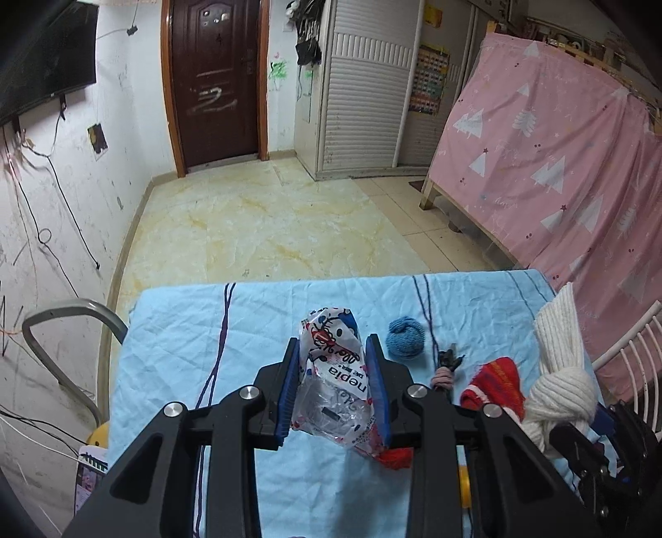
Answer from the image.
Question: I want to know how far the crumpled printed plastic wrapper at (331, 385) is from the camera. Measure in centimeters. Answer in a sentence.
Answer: In this image, the depth of the crumpled printed plastic wrapper at (331, 385) is roughly 10.2 cm.

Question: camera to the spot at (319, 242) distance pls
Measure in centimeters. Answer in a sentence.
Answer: The distance from the camera to the spot at (319, 242) is 145.5 cm.

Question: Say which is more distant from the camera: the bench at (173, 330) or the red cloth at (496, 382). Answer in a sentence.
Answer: Comparing the red cloth at (496, 382) and the bench at (173, 330), the more distant object is the bench.

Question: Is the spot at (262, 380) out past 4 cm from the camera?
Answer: Yep.

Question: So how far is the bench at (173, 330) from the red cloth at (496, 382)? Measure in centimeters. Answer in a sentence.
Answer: As the crow flies, the bench at (173, 330) to the red cloth at (496, 382) is 30.3 cm.

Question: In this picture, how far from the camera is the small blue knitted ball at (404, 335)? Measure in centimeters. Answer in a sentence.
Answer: From the lens, the small blue knitted ball at (404, 335) is about 20.5 cm away.

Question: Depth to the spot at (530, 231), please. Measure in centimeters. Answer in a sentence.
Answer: Measured from the camera, the spot at (530, 231) is 103.9 cm away.

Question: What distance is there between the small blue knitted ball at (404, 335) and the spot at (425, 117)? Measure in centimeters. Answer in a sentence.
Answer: The small blue knitted ball at (404, 335) and the spot at (425, 117) are 235.4 cm apart.

